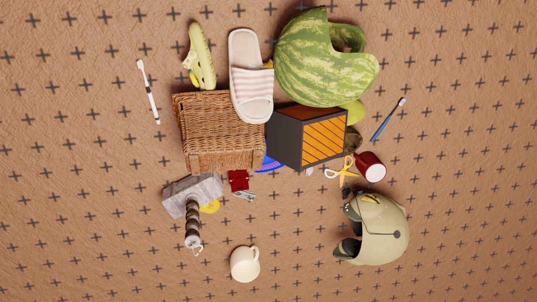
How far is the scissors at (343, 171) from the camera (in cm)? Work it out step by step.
Edge pixels: (325, 176), (353, 158)
True size across the view ≈ 10.8 cm
Size in the image = √((353 - 325)² + (176 - 158)²) = 33 px
Focal length ≈ 380 px
Depth = focal length × true size / size in the image = 380 × 10.8 / 33 = 124.4 cm
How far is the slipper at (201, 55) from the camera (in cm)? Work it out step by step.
Edge pixels: (191, 23), (209, 90)
True size across the view ≈ 18.0 cm
Size in the image = √((209 - 191)² + (90 - 23)²) = 69 px
Depth = focal length × true size / size in the image = 380 × 18.0 / 69 = 99.1 cm
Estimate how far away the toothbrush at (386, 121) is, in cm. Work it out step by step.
Edge pixels: (404, 97), (371, 142)
True size across the view ≈ 17.3 cm
Size in the image = √((404 - 371)² + (142 - 97)²) = 56 px
Depth = focal length × true size / size in the image = 380 × 17.3 / 56 = 117.4 cm
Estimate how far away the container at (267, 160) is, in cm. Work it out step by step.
Edge pixels: (265, 151), (284, 165)
True size across the view ≈ 7.2 cm
Size in the image = √((284 - 265)² + (165 - 151)²) = 24 px
Depth = focal length × true size / size in the image = 380 × 7.2 / 24 = 114.0 cm
